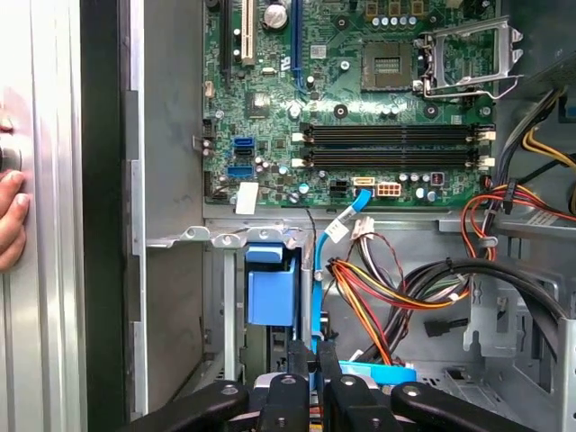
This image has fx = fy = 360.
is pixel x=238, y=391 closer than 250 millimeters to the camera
yes
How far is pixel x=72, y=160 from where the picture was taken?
Roughly 34.5 centimeters from the viewpoint.
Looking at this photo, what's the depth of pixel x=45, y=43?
Looks like 34.1 centimeters.
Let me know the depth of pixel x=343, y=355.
Approximately 32.7 centimeters.
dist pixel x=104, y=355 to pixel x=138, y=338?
Roughly 1.6 centimeters.
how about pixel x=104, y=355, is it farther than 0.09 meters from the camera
yes
